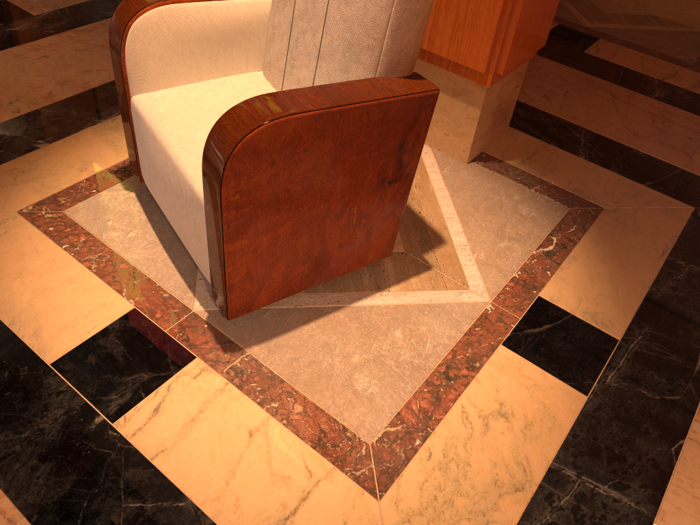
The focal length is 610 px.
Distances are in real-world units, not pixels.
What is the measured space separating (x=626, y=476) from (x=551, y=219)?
90 cm

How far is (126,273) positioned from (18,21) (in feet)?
5.76

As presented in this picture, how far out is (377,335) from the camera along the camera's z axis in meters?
1.59

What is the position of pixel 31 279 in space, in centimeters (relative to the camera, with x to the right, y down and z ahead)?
(-85, 11, 162)

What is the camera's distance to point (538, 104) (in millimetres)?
2623

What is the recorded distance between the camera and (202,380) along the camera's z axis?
144 cm

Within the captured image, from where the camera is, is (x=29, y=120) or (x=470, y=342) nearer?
(x=470, y=342)

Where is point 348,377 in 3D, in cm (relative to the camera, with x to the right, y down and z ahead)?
(0, 34, 148)

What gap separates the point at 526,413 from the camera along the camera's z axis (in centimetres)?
146

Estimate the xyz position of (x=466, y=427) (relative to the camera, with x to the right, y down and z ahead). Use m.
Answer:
(0.27, 0.44, 1.41)

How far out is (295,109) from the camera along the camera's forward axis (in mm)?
1250

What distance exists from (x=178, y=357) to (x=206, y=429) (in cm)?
21

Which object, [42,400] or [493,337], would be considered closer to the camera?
[42,400]

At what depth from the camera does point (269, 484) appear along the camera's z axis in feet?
4.16

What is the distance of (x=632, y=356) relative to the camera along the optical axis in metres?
1.62

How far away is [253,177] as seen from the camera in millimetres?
1275

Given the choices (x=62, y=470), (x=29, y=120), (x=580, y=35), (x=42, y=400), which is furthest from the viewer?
(x=580, y=35)

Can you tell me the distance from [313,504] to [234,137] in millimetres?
767

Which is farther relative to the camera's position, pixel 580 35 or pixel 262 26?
pixel 580 35

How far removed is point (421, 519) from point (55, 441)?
2.59 feet

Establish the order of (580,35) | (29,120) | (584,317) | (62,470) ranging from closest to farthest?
(62,470)
(584,317)
(29,120)
(580,35)

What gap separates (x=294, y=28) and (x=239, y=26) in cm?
21

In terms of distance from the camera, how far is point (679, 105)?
8.99ft
